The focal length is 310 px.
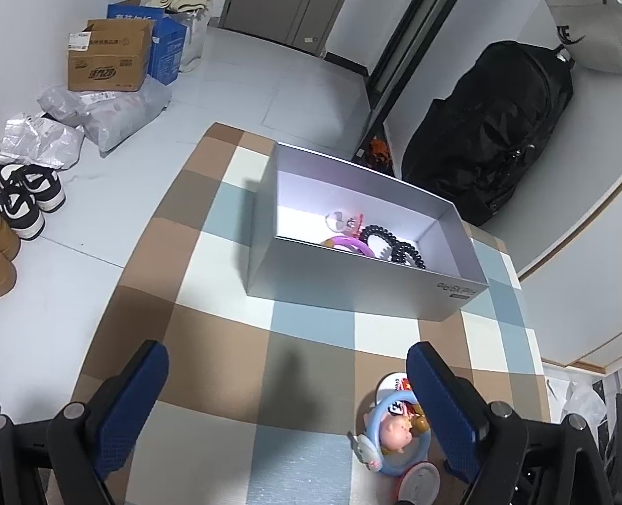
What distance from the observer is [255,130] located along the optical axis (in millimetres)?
1106

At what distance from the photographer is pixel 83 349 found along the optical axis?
46.5 cm

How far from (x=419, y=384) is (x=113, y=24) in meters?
1.167

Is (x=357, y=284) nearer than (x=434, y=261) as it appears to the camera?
Yes

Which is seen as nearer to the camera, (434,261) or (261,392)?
(261,392)

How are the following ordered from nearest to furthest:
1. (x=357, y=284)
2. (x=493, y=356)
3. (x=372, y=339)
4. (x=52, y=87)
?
1. (x=357, y=284)
2. (x=372, y=339)
3. (x=493, y=356)
4. (x=52, y=87)

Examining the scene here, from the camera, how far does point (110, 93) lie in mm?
738

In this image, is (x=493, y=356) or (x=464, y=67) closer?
(x=493, y=356)

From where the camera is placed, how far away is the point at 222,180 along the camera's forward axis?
0.857 feet

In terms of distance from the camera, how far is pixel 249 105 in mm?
1212

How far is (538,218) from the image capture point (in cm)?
45.8

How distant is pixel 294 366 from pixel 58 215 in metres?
0.758

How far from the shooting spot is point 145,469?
0.113m

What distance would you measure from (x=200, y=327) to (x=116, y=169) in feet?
2.631

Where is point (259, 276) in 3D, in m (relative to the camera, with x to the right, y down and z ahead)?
(-0.032, 0.015, 0.188)

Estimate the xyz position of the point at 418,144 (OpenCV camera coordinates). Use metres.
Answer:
(0.247, -0.244, 0.646)

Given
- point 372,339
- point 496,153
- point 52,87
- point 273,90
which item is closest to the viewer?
point 372,339

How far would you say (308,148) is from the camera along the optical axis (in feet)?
3.810

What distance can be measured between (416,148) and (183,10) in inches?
43.30

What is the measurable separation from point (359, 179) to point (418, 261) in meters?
0.100

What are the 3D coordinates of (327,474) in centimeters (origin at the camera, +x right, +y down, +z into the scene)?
(1.3, 13.1, 14.9)

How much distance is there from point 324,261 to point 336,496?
144 mm

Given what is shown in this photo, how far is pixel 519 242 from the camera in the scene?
0.495 m
